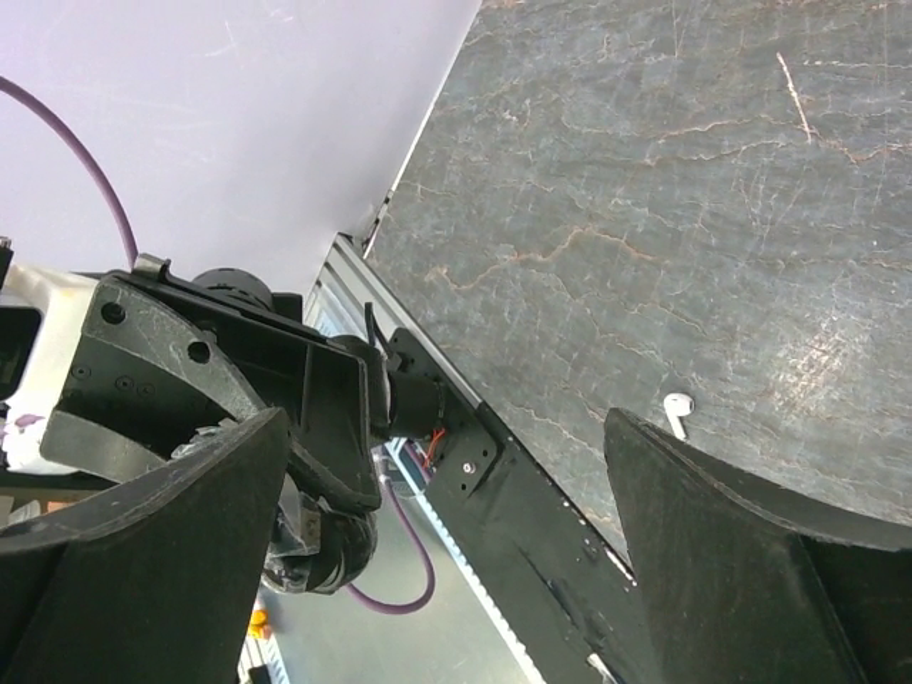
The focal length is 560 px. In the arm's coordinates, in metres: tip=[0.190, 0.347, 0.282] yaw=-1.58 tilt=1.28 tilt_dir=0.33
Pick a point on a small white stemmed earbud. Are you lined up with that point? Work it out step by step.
Small white stemmed earbud: at (679, 405)
Where the gripper would land if lowered straight down: (786, 455)
Error right in the picture: about -0.056 m
Error up in the picture: about 0.035 m
Picture right, in the arm's axes = (cos(yaw), sin(yaw)) = (cos(-1.58), sin(-1.58)) = (-0.009, -1.000)
Picture up, in the arm's axes = (-sin(yaw), cos(yaw)) = (1.000, -0.009)
Move = error right * picture right + error up * picture up = -0.056 * (-0.009, -1.000) + 0.035 * (1.000, -0.009) = (0.036, 0.056) m
Goal = tip + move = (0.190, 0.347) + (0.036, 0.056) = (0.226, 0.403) m
Length of the move = sqrt(0.036^2 + 0.056^2) = 0.067 m
Lined up (within 0.02 m)? 0.067 >= 0.02, so no
